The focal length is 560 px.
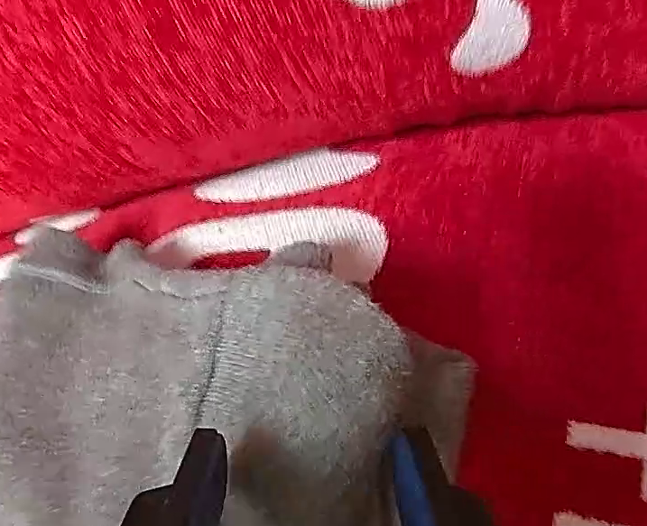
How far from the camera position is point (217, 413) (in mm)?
147

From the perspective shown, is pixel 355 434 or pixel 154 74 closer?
pixel 355 434

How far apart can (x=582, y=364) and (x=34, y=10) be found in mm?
239

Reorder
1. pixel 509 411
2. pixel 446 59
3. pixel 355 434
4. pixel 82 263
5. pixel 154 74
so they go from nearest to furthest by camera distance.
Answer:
pixel 355 434 → pixel 509 411 → pixel 446 59 → pixel 154 74 → pixel 82 263

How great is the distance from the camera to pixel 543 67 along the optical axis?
0.180m

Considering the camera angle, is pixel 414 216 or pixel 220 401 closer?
pixel 220 401

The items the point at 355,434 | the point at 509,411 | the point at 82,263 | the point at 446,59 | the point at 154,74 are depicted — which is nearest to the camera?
the point at 355,434

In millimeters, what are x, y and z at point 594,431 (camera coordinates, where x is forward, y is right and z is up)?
(144, 80, -48)

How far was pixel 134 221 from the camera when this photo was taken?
0.309 m

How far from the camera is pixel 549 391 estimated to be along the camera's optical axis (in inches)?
6.20

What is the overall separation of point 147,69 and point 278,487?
0.162 m

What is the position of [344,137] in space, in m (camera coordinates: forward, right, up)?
(0.248, 0.010, 0.057)

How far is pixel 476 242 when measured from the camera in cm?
20.4

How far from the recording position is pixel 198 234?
276 millimetres

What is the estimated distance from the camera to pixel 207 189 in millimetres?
296

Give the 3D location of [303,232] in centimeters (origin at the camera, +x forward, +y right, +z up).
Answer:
(24.5, -0.9, 1.4)

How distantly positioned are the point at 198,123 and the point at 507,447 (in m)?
0.178

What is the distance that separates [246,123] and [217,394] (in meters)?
0.125

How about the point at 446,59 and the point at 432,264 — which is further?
the point at 432,264

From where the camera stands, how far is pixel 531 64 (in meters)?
0.179

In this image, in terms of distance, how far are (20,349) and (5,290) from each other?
37 millimetres

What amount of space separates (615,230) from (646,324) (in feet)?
0.131

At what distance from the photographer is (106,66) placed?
0.204 m
